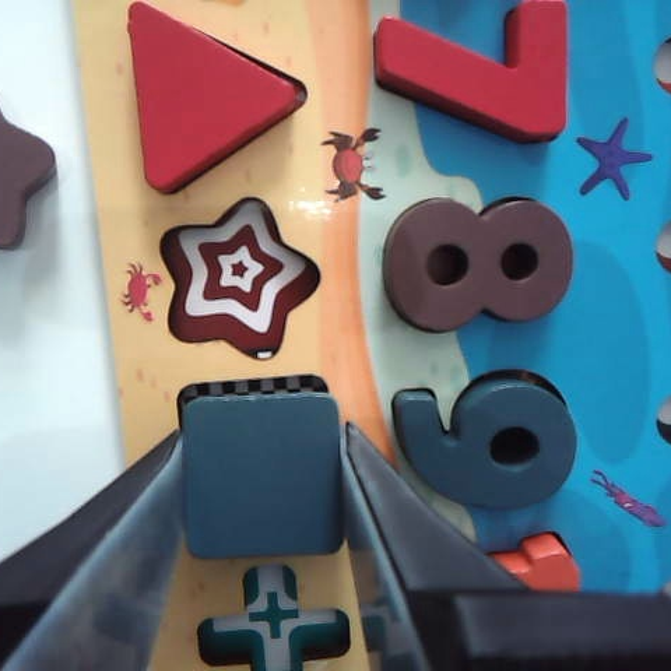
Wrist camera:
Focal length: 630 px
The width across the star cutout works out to 3.1 cm.
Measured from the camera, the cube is 12.0 cm away.
